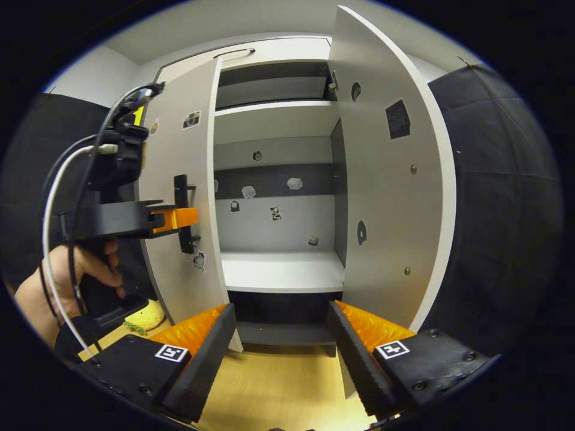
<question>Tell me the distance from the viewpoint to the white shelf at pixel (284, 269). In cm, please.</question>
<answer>54.4</answer>
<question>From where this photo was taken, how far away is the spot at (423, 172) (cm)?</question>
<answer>13.6</answer>
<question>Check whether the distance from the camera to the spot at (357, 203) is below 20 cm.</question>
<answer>No.</answer>
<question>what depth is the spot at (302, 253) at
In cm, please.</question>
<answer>66.5</answer>
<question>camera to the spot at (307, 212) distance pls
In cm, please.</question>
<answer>69.0</answer>
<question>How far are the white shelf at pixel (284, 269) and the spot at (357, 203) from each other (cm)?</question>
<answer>32.4</answer>
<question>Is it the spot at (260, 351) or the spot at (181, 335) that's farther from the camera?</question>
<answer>spot at (260, 351)</answer>
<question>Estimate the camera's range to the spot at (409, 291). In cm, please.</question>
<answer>15.5</answer>
